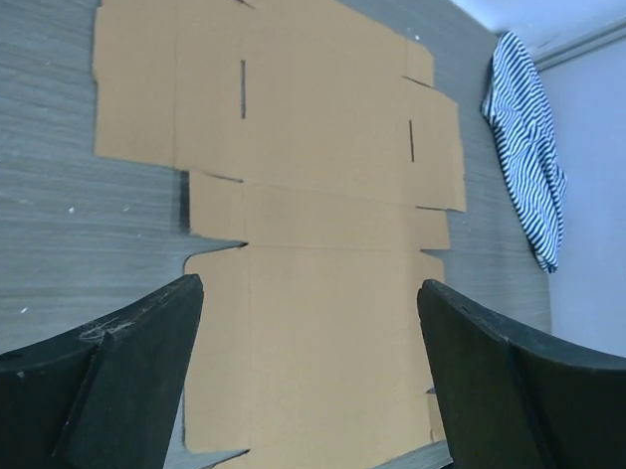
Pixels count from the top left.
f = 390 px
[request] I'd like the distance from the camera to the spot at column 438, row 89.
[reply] About 23.2 inches.
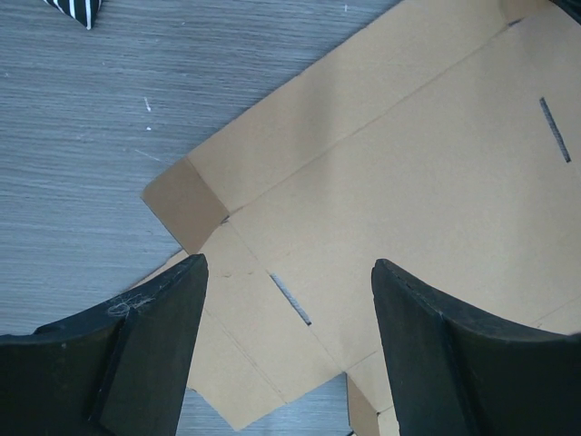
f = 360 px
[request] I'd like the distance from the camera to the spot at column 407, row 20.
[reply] About 10.2 inches.
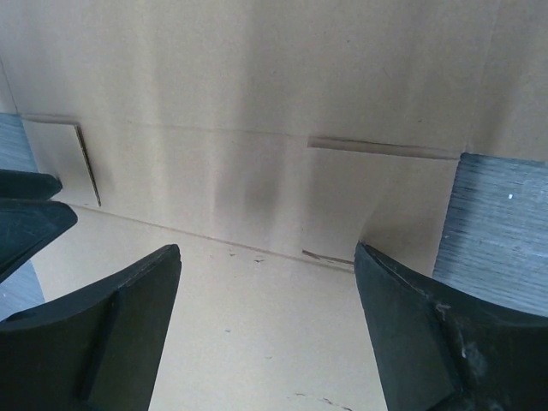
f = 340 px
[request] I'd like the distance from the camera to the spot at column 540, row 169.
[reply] About 4.4 inches.
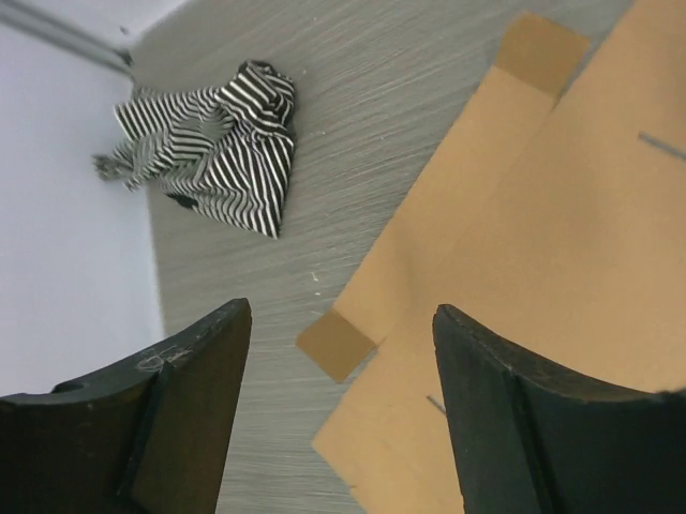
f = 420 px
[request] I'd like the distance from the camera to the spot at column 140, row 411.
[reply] About 2.9 inches.
